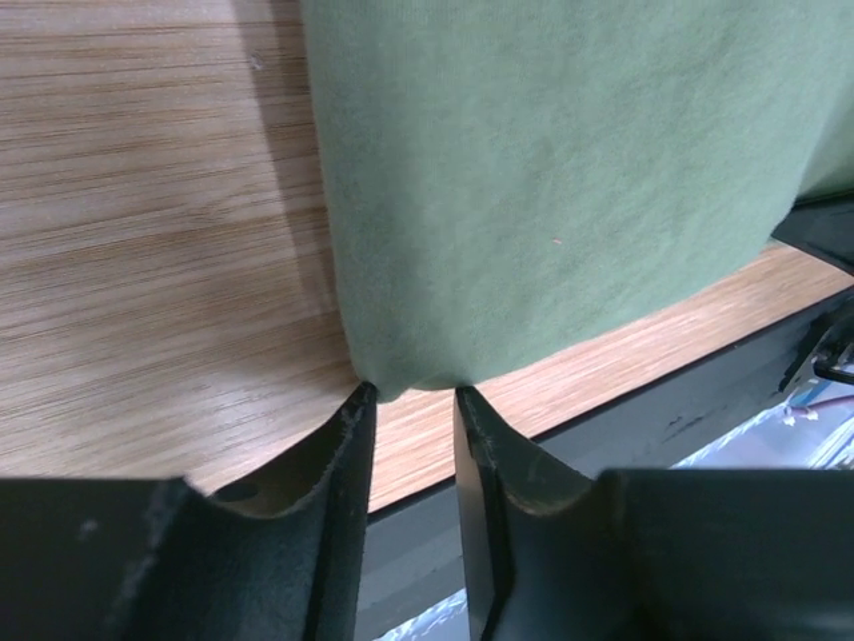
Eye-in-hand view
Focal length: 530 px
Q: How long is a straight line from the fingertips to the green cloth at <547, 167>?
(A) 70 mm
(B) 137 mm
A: (A)
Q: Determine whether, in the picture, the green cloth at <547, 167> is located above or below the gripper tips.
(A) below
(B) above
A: (B)
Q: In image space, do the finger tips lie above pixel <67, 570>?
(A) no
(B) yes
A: (B)
